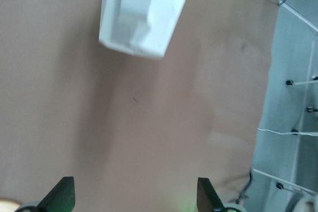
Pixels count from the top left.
<question>How big a vertical shift, in the gripper frame, aims the gripper at the cup at 142,13?
[1] down by 13.5 cm [2] up by 13.5 cm</question>
<answer>2</answer>
<question>Tell me how much farther the gripper must advance to line up with the cup at 142,13. In centimetres, please.</question>
<answer>1.0 cm.</answer>
<question>How far must the arm move sideways so the gripper is aligned with the cup at 142,13 (centimetres)?</question>
<answer>Right by 0.5 cm.</answer>
